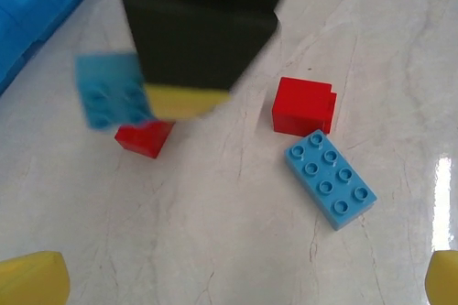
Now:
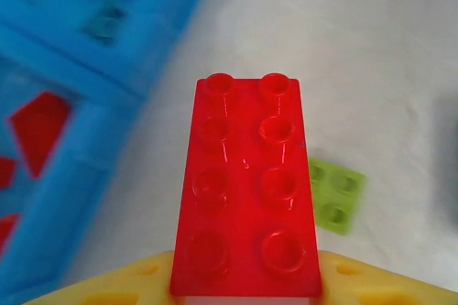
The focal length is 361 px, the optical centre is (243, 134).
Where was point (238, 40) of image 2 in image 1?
[103, 17]
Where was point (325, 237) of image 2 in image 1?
hidden
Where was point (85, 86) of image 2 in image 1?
out of view
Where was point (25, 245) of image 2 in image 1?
out of view
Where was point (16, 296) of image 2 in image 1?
out of view
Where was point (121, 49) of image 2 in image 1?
[17, 0]
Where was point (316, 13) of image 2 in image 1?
hidden
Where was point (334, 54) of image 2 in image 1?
hidden
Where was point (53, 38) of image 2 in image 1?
out of view
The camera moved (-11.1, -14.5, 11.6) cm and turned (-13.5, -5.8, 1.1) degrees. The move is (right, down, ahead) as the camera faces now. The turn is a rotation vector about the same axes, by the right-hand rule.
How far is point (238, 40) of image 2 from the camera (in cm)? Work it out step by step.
In image 1: (103, 17)
Lens distortion: small
With the camera's turn undone = (103, 17) rotated by (13.5, 5.8, -1.1) degrees = (128, -78)
Disparity in y = -78 - 40 = -118 px
Pixels from centre = -78 - 134 = -212 px
Depth = (focal length · move down - pixels from centre · move ahead) / disparity = (361 · (-14.5) - (-212) · 11.6) / (-118) = (-5234.5 - (-2459.2)) / (-118) = -2775.3 / (-118) = 23.5 cm
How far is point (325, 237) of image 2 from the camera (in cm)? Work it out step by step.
In image 1: hidden, so can't triangulate
Depth ≈ 19.2 cm
